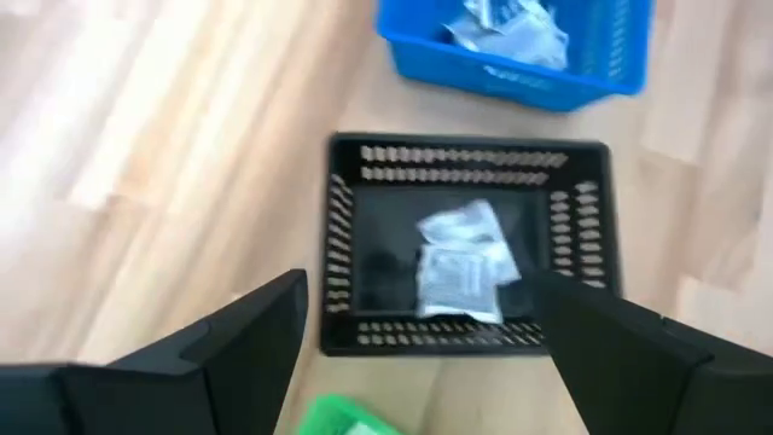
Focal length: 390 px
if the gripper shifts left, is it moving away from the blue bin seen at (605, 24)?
Yes.
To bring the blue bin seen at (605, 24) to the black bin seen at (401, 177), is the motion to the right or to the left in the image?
Left.
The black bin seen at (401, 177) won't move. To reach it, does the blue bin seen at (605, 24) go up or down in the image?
Down.
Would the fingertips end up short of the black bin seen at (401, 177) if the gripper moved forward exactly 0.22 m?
No.
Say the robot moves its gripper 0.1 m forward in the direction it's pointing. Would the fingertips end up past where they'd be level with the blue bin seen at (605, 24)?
No.
